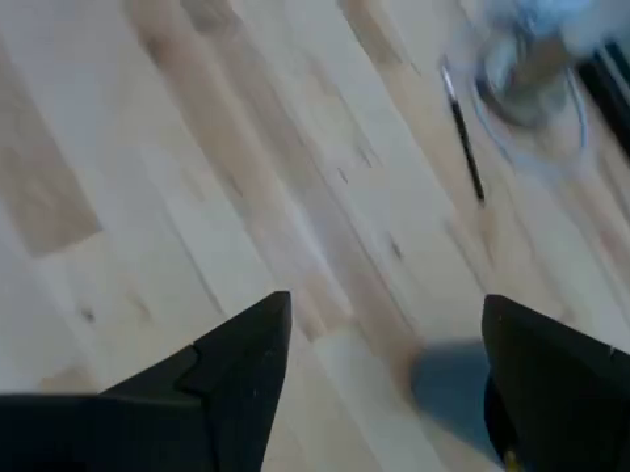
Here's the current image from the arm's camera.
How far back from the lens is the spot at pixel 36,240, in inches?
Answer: 11.8 in
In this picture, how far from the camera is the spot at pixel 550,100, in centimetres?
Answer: 40.6 cm
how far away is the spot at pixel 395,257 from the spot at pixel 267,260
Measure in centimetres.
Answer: 10.7 cm
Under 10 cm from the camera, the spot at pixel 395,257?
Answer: No
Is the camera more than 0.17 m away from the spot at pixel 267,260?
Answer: Yes
